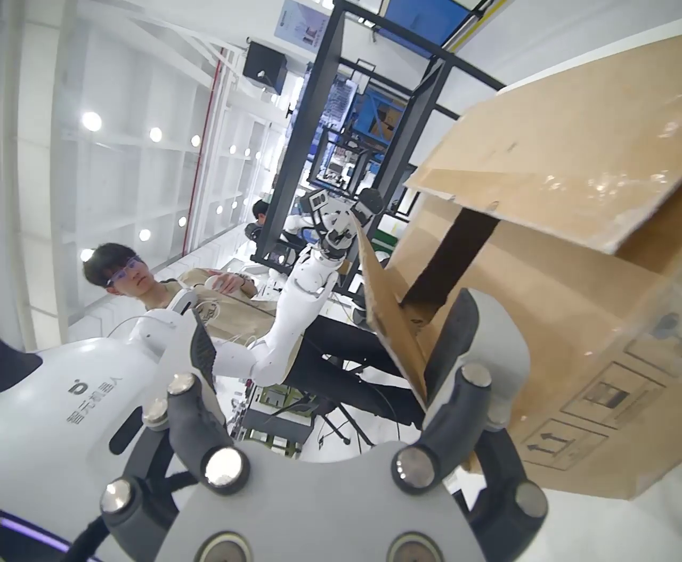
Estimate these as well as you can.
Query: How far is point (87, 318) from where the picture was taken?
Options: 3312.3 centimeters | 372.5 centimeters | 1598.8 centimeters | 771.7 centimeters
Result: 372.5 centimeters
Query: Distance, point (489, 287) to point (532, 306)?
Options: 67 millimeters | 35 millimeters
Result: 35 millimeters
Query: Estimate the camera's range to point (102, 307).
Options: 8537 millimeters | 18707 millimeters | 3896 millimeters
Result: 3896 millimeters
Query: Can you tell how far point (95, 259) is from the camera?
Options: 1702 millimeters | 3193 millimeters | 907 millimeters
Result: 907 millimeters
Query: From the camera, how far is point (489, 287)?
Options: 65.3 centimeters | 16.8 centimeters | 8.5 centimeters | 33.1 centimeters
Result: 16.8 centimeters
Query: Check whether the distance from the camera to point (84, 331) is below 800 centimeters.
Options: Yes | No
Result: Yes
